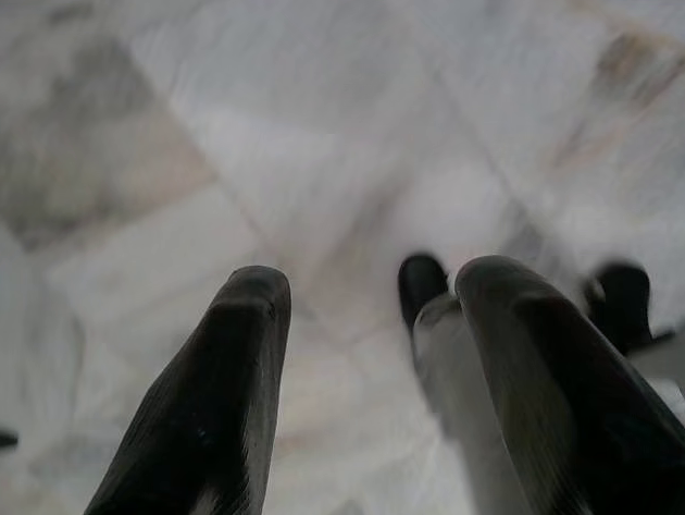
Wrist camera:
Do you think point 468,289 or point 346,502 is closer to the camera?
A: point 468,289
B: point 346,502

A

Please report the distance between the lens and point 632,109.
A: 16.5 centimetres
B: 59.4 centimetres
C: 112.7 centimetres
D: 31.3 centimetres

B

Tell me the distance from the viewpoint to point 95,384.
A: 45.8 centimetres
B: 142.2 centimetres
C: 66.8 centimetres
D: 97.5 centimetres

C

